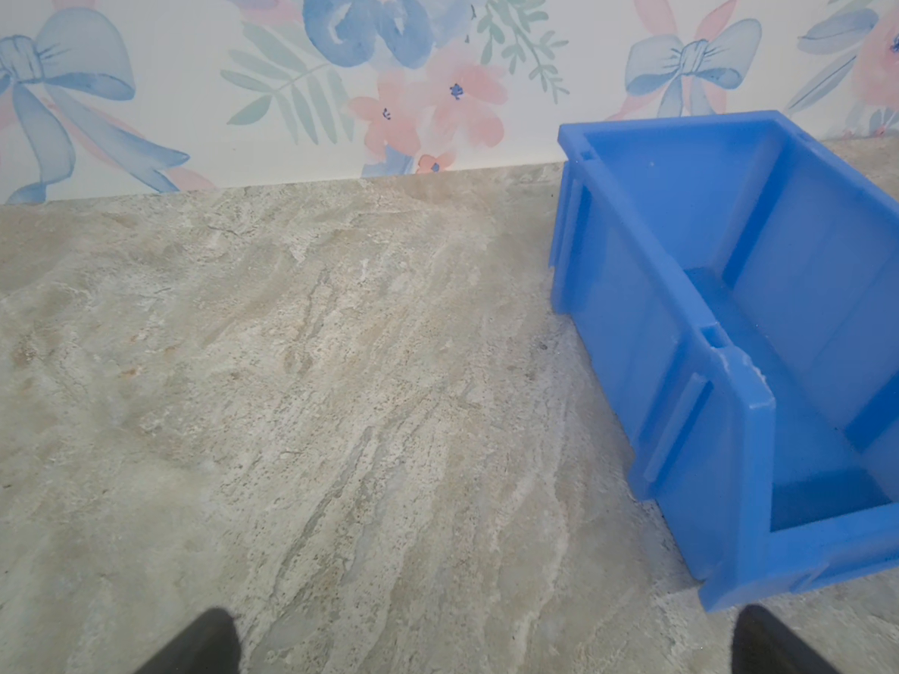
What distance is the bin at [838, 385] from the camera at? A rough figure will do. 31 cm
What side-to-side motion aligns the claw with the bin? A rough figure will do. right 21 cm
